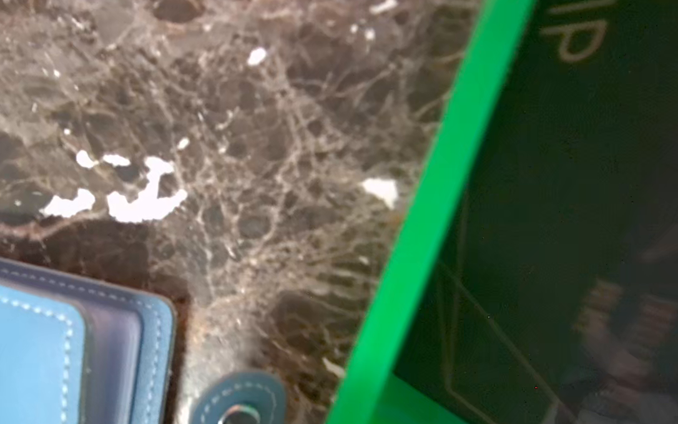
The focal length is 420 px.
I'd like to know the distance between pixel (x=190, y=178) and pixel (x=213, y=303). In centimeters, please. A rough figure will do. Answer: 3
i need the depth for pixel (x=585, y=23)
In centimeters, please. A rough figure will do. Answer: 9
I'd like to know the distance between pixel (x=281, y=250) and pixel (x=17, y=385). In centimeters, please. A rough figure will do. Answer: 7
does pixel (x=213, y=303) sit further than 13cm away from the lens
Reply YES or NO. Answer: NO.
